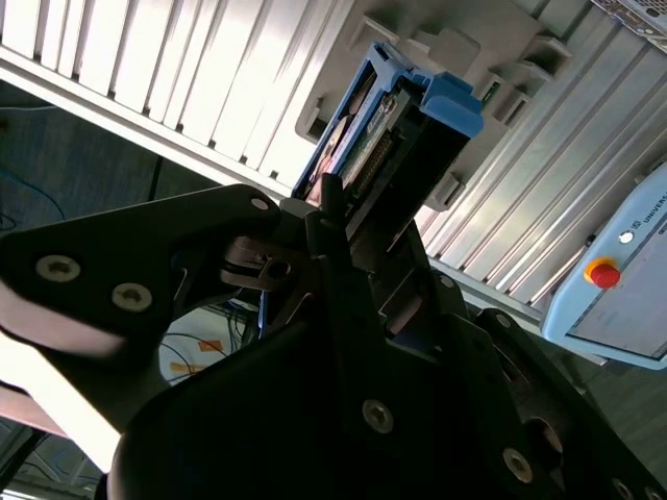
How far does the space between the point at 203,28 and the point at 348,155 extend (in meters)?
0.341

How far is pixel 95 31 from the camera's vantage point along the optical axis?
0.423 metres

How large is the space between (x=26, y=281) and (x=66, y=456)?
2573 mm

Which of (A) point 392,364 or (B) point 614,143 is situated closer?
(A) point 392,364

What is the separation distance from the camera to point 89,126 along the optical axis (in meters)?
1.293

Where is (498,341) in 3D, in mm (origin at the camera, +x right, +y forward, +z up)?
(48, 118, -27)

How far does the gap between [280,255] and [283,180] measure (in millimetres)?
401

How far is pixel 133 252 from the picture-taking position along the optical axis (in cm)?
7.9

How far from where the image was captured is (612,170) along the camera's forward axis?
479 millimetres

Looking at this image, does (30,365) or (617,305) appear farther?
(617,305)

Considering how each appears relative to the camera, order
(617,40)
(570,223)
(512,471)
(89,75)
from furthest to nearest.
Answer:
1. (570,223)
2. (89,75)
3. (617,40)
4. (512,471)

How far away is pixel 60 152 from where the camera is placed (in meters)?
1.344

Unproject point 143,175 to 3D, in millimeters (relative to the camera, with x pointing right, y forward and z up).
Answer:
(-632, 1371, 242)

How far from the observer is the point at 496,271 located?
0.555 metres

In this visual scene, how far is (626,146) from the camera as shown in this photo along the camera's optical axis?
0.464 m

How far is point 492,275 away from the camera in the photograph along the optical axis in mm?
560

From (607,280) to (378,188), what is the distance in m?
0.474
